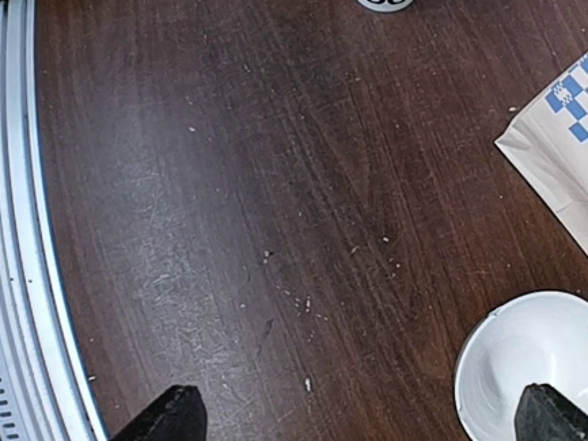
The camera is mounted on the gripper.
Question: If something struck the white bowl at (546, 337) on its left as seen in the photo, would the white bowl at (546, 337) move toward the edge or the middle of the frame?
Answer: the edge

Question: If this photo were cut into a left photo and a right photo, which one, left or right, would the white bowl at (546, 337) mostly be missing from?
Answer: left

